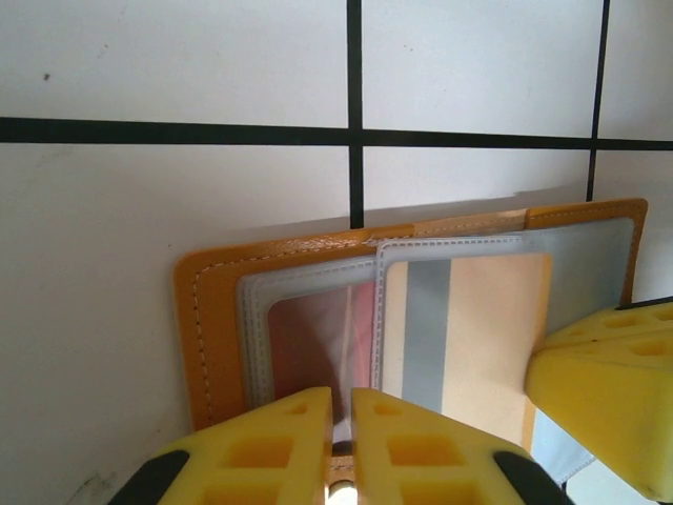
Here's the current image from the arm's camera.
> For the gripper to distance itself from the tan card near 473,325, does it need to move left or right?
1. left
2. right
1
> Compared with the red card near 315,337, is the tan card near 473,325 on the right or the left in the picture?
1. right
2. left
1
